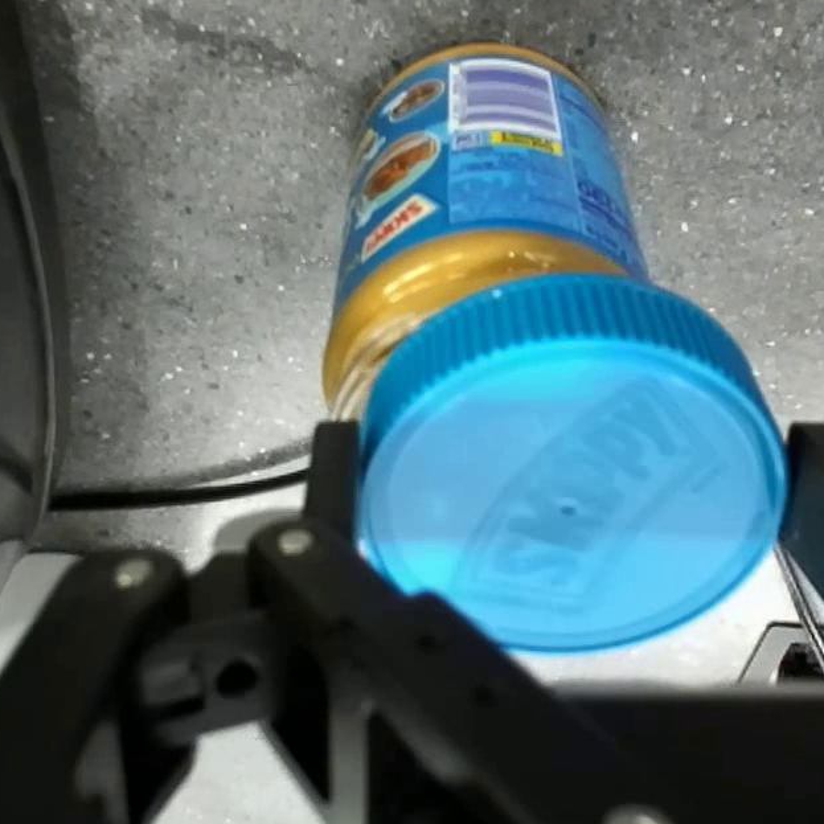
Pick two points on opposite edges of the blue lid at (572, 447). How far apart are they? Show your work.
Real span ≈ 6.7 cm
Endpoints: (572, 275), (572, 650)
Apparent span = 650 - 275 = 375 px
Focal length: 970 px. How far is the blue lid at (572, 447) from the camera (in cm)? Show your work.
Distance from the camera = focal length × real span / apparent span = 970 × 6.7 / 375 = 17.3 cm
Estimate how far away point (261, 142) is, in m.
0.283
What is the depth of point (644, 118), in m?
0.276
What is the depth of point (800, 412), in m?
0.349
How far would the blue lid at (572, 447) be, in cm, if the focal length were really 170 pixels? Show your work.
Distance from the camera = focal length × real span / apparent span = 170 × 6.7 / 375 = 3.0 cm
